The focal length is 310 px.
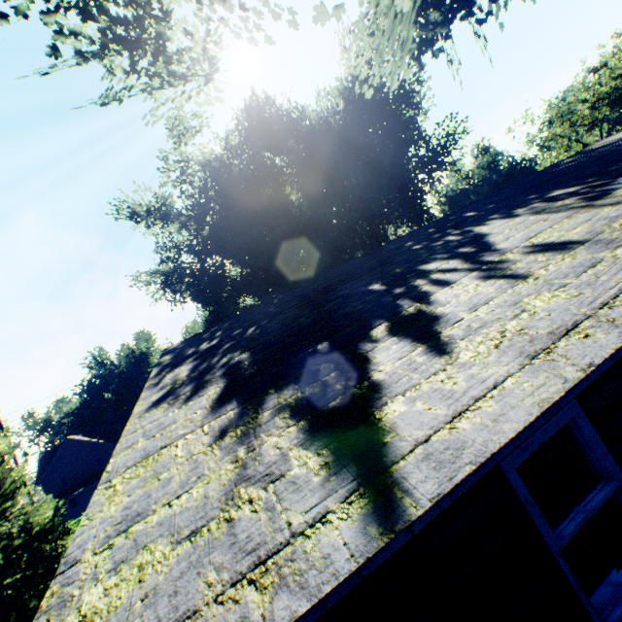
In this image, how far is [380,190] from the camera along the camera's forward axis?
23453 millimetres

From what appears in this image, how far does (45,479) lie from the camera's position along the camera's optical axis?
156ft

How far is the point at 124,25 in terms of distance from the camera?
7.32 m

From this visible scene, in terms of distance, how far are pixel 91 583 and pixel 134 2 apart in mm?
11101

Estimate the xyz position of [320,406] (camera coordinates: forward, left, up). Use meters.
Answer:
(1.97, -0.06, -0.61)

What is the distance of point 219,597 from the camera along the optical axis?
3.49ft

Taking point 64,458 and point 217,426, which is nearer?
point 217,426

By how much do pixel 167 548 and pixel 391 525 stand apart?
1.00 m

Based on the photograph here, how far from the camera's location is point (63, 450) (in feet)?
163

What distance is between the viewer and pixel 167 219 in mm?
23328

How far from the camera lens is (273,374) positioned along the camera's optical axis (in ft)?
9.28

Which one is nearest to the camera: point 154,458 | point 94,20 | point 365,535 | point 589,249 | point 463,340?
point 365,535

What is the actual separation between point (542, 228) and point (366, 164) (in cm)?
1833

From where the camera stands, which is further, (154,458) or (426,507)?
(154,458)

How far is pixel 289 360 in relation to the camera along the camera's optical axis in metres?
3.03

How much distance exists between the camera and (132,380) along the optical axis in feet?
213

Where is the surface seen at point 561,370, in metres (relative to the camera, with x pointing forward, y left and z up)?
(1.41, -1.14, -0.27)

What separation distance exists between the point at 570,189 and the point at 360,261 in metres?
4.10

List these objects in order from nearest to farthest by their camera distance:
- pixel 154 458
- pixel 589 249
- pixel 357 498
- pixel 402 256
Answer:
pixel 357 498 < pixel 154 458 < pixel 589 249 < pixel 402 256

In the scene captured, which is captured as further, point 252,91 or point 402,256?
point 252,91

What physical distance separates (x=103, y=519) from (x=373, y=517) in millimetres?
1619

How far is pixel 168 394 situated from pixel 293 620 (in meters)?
3.05

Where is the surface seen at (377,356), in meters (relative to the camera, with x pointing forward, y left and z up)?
(2.32, -0.50, -0.34)
